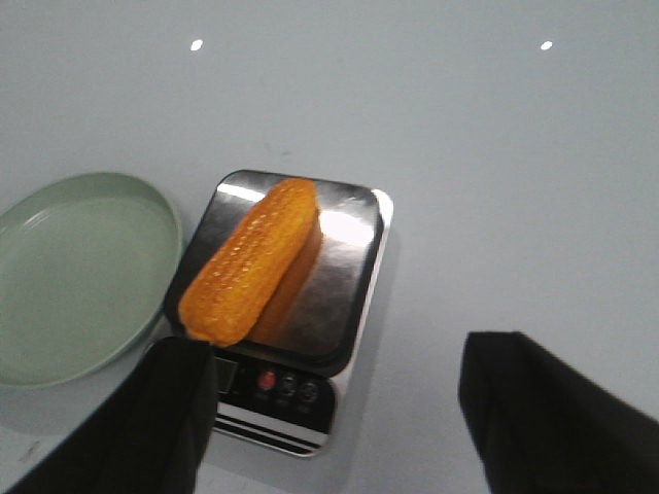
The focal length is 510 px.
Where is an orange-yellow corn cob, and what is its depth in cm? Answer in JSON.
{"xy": [220, 306], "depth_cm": 30.9}
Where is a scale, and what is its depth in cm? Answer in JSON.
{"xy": [284, 378], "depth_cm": 33.1}
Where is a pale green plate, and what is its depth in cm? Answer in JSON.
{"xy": [90, 246], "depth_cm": 44.0}
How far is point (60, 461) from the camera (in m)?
0.077
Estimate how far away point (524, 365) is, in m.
0.099
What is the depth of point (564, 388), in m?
0.088
